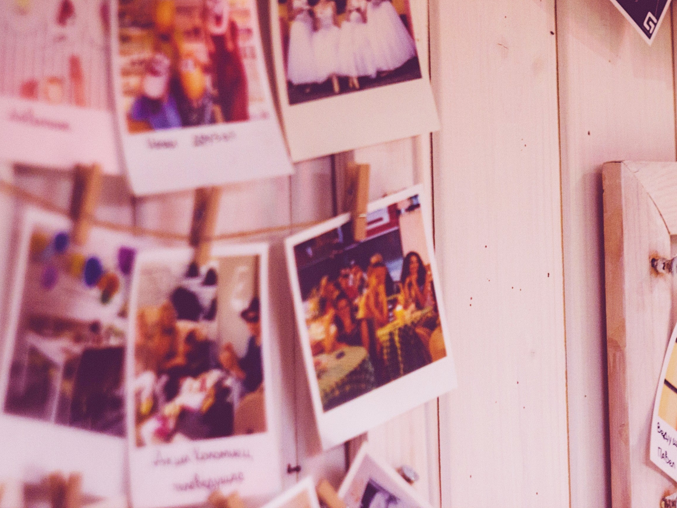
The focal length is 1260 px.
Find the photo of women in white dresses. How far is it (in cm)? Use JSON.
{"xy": [342, 8], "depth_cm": 57.0}
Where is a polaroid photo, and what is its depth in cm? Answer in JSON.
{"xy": [63, 358], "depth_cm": 49.2}
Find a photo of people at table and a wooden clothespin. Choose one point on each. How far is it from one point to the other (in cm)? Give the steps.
Photo of people at table: pixel (369, 303), depth ~ 57.1 cm
Wooden clothespin: pixel (84, 201), depth ~ 49.2 cm
Offset in the image plane ~ 11.4 cm
Depth offset = 57.1 - 49.2 = 7.9 cm
Distance = sqrt(offset in the image plane**2 + depth offset**2) = sqrt(11.4**2 + 7.9**2) = 13.9 cm
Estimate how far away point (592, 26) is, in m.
0.664
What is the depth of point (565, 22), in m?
0.655
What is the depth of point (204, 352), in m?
0.528
